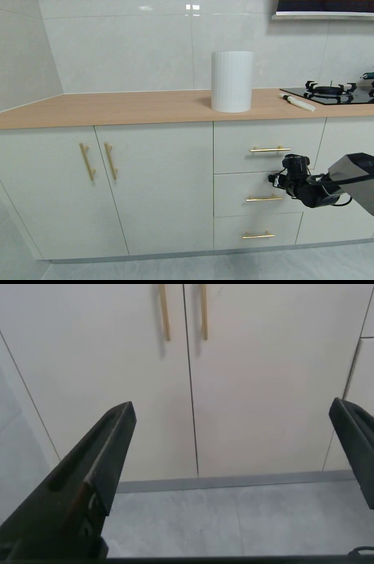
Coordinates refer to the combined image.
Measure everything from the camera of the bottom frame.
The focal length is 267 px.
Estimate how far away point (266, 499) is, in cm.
95.9
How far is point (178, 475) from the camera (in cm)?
86.7
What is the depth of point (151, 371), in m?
0.64
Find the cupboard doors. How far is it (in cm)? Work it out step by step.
Position in the image: (183, 368)
Opposite edges: (22, 379), (188, 366)
Span in the image = sqrt((188 - 22)**2 + (379 - 366)**2) = 167 px
Real span ~ 39.0 cm
Depth = focal length * real span / span in the image = 267 * 39.0 / 167 = 62.4 cm
